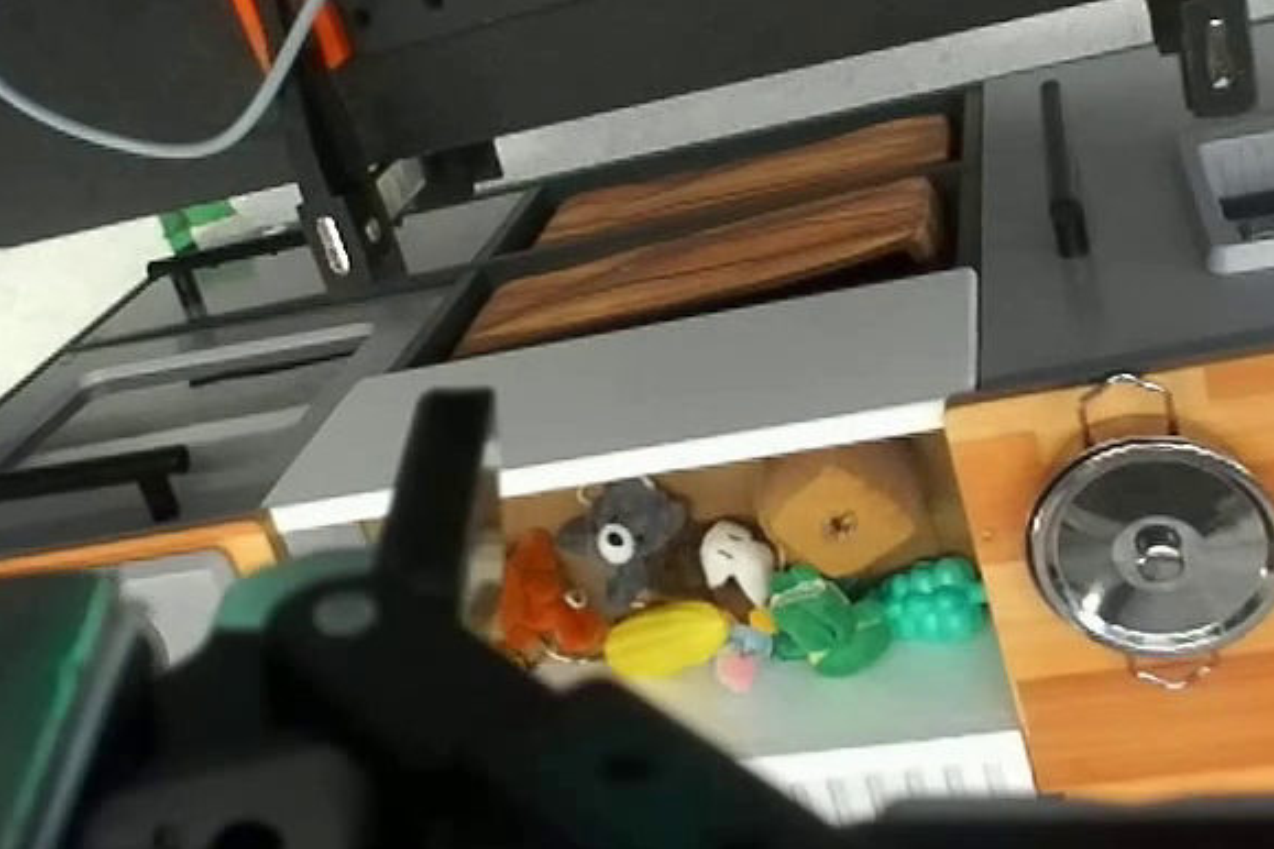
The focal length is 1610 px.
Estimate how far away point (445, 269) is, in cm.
118.1
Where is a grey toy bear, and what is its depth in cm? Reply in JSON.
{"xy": [639, 517], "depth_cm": 80.9}
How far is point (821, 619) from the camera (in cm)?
79.5
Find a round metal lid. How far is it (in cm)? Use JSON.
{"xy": [1156, 539], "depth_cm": 66.2}
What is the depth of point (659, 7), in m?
0.516
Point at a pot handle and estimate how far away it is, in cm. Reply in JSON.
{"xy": [1127, 381], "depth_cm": 66.7}
